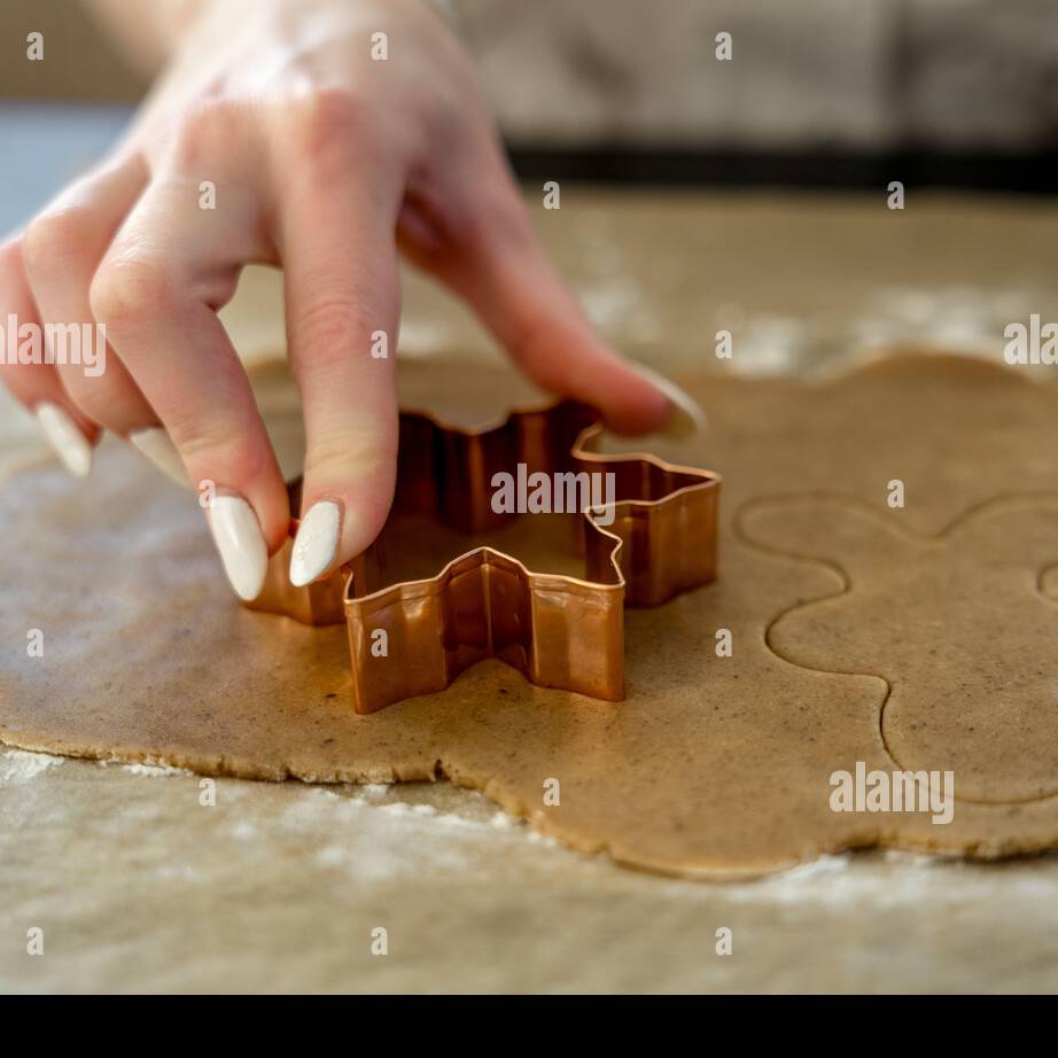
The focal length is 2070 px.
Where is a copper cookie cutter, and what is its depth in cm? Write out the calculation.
Position in the image: (498, 581)
Opposite edges: (253, 608), (717, 505)
Size in the image = √((717 − 253)² + (608 − 505)²) = 475 px
True size ≈ 7.6 cm
Distance from the camera = focal length × true size / size in the image = 2070 × 7.6 / 475 = 33.1 cm
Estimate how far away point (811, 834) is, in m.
0.291
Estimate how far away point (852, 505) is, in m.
0.372
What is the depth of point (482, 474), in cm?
36.0
